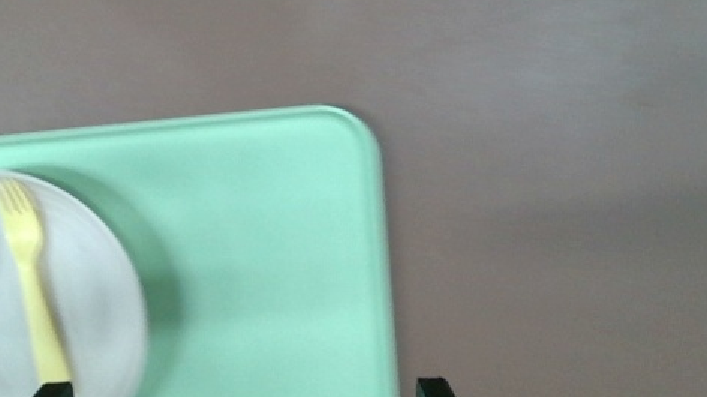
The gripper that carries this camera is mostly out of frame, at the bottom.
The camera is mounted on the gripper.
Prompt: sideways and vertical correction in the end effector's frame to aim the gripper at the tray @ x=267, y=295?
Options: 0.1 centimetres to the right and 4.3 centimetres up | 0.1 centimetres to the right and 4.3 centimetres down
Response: 0.1 centimetres to the right and 4.3 centimetres down

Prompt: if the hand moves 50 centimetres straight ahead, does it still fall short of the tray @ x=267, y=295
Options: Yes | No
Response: No

